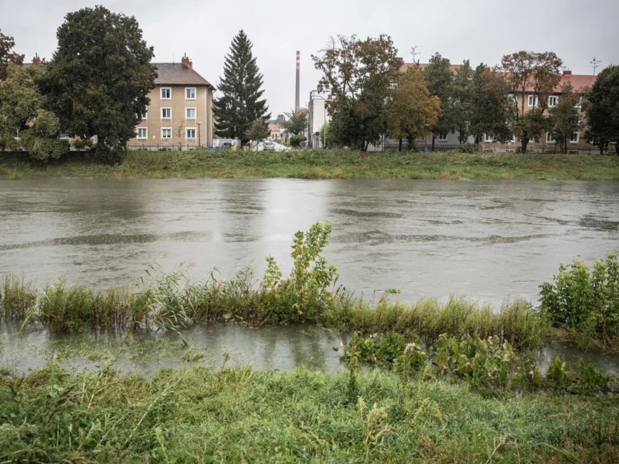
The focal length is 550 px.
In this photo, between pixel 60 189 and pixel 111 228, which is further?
pixel 60 189

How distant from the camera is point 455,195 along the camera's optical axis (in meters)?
33.3

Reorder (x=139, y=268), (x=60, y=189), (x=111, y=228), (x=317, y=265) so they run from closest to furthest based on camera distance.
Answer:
(x=317, y=265) → (x=139, y=268) → (x=111, y=228) → (x=60, y=189)

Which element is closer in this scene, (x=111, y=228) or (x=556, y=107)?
(x=111, y=228)

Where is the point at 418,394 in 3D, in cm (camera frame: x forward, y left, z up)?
(513, -100, -149)

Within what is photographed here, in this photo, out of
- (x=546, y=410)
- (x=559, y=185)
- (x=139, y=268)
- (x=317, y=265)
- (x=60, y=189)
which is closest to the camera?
(x=546, y=410)

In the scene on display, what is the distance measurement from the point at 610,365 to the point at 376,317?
3114 millimetres

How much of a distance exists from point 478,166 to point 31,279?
154 feet

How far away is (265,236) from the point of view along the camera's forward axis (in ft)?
57.2

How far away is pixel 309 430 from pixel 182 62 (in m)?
68.1

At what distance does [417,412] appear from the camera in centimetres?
468

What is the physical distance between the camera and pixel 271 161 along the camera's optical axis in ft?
170

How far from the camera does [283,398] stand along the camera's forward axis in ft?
17.6

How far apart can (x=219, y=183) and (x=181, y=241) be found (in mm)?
25152

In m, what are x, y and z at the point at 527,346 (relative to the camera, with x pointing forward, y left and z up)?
(8.01, -3.07, -1.62)

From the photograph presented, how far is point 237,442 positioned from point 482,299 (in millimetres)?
7313

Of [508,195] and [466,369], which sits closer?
[466,369]

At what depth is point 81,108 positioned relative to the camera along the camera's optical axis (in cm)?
4435

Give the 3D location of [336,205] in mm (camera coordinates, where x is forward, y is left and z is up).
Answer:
(26747, -1290, 1273)

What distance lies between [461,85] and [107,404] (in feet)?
201

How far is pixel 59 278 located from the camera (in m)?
10.3

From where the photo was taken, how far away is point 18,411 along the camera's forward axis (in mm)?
4362

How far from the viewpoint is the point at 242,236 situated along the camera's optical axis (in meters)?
17.2
